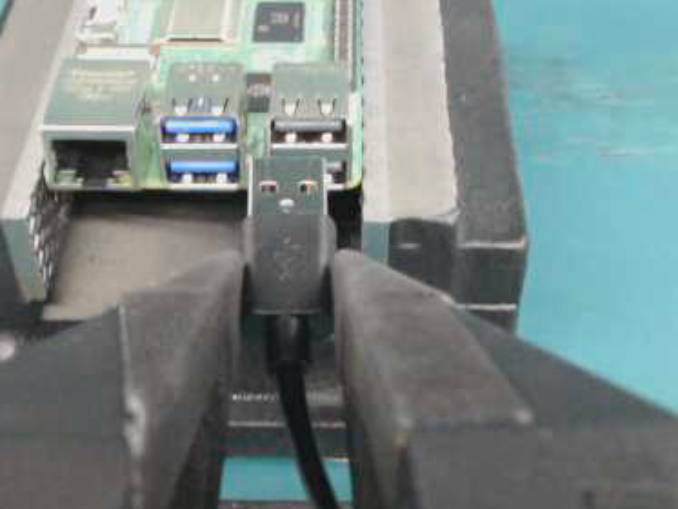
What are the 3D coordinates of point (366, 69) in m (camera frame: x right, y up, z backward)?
(0.005, 0.036, -0.229)

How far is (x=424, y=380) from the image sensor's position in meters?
0.10

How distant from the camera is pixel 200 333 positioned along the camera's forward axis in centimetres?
12.8

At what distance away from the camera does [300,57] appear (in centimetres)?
23.2

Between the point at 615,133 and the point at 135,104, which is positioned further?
the point at 615,133

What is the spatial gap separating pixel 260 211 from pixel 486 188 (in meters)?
0.07

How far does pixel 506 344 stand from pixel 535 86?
0.22 m

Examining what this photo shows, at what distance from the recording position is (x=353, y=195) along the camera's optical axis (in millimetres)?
209

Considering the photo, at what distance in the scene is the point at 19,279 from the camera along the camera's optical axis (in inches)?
8.17

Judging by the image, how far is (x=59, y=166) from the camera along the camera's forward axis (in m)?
0.20

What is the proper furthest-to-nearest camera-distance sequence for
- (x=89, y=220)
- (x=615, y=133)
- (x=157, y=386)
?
(x=615, y=133) → (x=89, y=220) → (x=157, y=386)

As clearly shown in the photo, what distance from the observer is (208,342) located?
0.13m

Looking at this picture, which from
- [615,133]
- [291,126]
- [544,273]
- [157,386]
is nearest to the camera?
[157,386]

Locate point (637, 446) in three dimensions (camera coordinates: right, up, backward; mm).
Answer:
(21, -14, -86)

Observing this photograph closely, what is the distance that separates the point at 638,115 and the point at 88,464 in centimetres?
24.9

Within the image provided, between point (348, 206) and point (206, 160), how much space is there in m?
0.03

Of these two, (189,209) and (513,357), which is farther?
(189,209)

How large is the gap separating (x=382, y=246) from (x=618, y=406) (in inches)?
4.25

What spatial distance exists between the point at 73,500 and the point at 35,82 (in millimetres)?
154

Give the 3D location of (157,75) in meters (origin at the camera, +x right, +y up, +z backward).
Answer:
(-0.035, 0.034, -0.224)

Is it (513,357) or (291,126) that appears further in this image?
(291,126)

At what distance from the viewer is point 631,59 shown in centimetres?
33.2

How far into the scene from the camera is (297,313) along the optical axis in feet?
0.50
